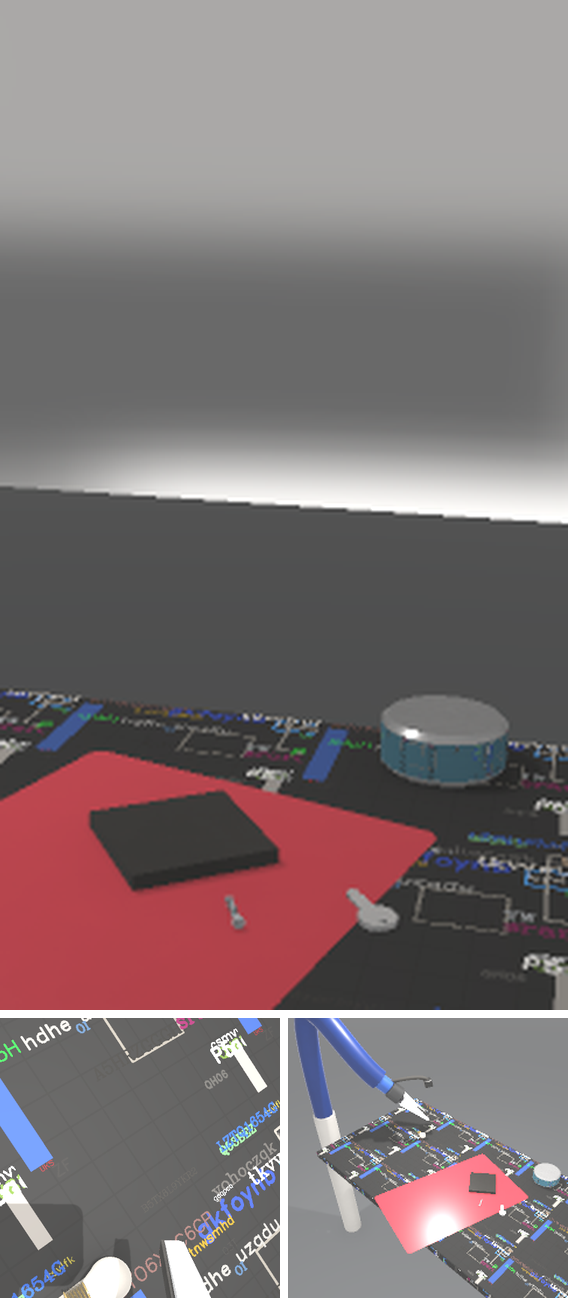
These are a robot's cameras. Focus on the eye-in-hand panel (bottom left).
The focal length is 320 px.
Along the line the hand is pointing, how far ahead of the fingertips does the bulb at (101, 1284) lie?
0.021 m along the approach axis.
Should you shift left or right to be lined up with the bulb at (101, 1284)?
Going by the photo, right.
